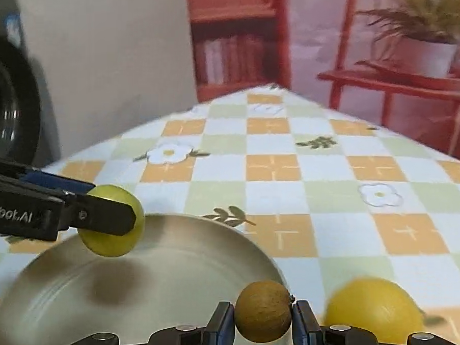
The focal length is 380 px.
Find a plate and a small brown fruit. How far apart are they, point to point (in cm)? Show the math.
Plate: pixel (188, 262), depth ≈ 27.3 cm
Small brown fruit: pixel (262, 306), depth ≈ 13.9 cm
Gap in the image plane ≈ 5.4 cm
Depth gap = 27.3 − 13.9 = 13.4 cm
Distance = √(gap in the image plane² + depth gap²) = √(5.4² + 13.4²) = 14.4 cm
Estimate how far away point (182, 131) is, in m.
0.48
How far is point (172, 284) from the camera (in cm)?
26.0
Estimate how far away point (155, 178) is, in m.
0.39
